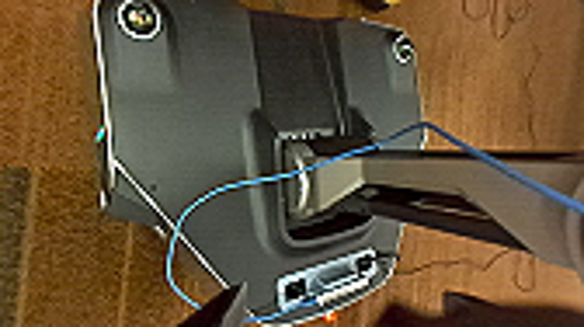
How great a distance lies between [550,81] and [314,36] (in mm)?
1724

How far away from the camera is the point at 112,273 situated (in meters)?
0.685

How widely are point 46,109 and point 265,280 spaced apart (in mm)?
542

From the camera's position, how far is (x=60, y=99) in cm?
63.1

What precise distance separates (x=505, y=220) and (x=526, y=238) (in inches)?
0.70

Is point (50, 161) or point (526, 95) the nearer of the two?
point (50, 161)

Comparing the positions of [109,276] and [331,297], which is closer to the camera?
[331,297]

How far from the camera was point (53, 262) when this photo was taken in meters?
0.632

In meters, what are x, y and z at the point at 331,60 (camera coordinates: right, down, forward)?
(0.082, -0.209, 0.641)

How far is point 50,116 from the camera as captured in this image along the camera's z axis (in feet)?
2.046

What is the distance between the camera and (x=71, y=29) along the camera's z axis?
636mm

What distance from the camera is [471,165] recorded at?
0.267 metres

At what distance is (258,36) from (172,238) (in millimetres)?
376

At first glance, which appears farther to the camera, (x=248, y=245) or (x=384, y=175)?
(x=248, y=245)

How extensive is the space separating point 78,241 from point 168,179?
369 mm

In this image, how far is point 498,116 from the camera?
1.457 meters

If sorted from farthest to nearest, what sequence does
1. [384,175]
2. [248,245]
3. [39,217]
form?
[39,217] > [248,245] > [384,175]

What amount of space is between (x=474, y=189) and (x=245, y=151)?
32.5 centimetres

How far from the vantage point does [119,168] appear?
416 mm

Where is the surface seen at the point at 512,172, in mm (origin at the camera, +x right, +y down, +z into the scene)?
(149, 6, 211)

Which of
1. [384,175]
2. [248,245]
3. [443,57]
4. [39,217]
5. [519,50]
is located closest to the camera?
[384,175]

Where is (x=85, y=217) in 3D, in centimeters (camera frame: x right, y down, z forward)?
(-43.0, 11.2, 65.6)

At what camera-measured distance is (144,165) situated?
1.411 feet
